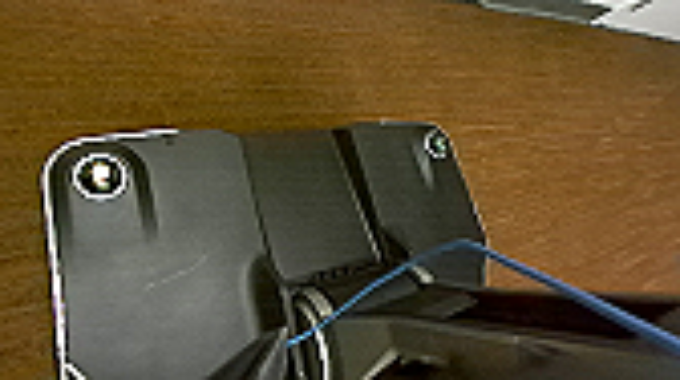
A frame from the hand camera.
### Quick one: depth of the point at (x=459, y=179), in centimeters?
about 70.7 cm

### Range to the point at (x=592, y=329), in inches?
about 9.7 in

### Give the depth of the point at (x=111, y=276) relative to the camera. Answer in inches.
about 16.0 in

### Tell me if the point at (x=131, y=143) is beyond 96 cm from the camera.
no

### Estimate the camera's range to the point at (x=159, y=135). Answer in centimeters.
about 47.5 cm

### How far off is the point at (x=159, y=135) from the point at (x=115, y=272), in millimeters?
about 177 mm

